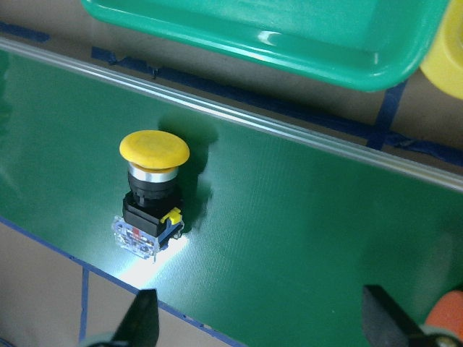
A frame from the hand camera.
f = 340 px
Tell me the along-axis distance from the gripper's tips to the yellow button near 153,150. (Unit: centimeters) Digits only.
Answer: 4.0
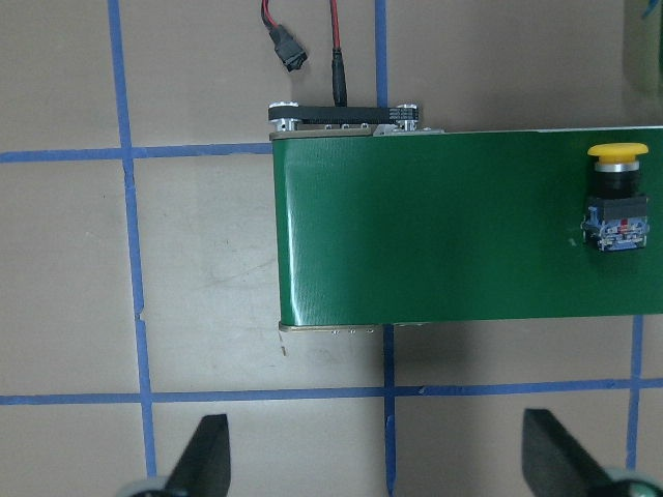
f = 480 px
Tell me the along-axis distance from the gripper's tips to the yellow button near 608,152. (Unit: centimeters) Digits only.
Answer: 21.6
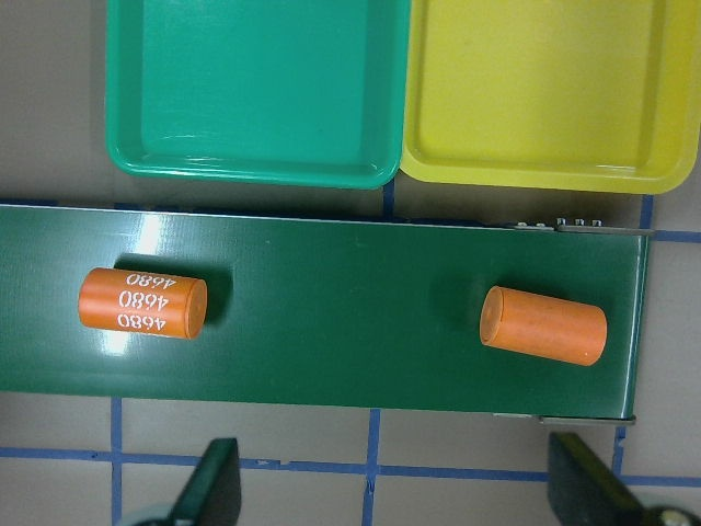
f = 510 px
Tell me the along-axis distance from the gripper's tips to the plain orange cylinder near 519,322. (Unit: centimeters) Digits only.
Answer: 22.3
